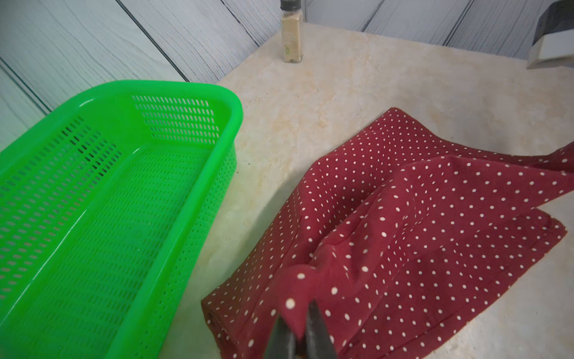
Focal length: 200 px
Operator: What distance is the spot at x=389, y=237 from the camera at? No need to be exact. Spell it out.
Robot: Eighteen centimetres.
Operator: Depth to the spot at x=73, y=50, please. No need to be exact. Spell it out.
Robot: Thirty-one centimetres.
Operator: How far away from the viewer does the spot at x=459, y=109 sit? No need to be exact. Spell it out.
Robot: Thirty-five centimetres.
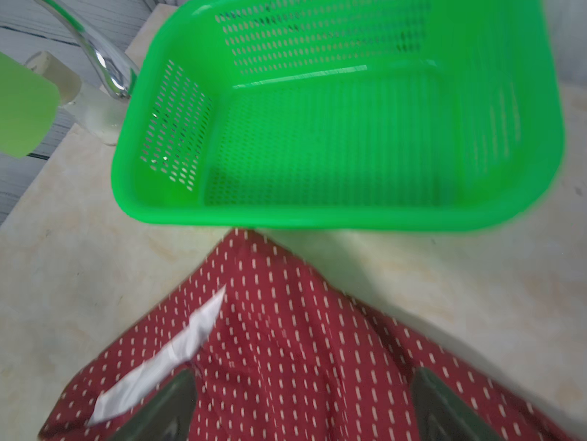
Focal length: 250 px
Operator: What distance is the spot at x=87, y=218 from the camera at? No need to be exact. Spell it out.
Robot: Thirty-eight centimetres.
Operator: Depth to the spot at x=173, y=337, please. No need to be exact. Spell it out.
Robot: Twenty-seven centimetres.
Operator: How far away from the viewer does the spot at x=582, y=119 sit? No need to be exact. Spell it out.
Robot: Twenty-two centimetres.
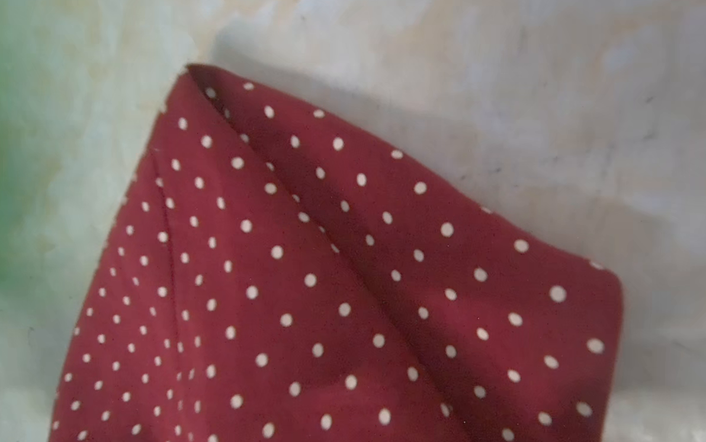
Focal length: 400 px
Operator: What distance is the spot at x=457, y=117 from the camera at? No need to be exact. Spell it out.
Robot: Ten centimetres.
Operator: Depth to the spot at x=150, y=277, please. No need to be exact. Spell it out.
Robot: Seventeen centimetres.
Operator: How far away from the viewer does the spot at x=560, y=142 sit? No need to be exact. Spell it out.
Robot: Nine centimetres.
